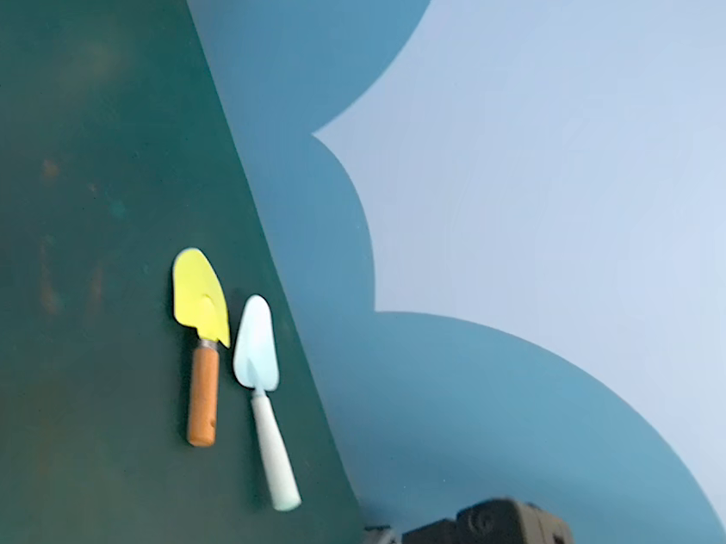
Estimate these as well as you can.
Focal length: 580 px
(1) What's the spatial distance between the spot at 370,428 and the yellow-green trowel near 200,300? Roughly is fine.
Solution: 29 cm
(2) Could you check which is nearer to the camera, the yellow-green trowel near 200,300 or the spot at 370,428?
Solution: the yellow-green trowel near 200,300
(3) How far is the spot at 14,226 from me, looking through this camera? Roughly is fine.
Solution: 37 cm
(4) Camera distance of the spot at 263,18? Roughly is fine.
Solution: 71 cm
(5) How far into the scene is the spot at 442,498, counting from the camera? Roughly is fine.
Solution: 70 cm
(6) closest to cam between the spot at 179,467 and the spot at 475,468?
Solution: the spot at 179,467
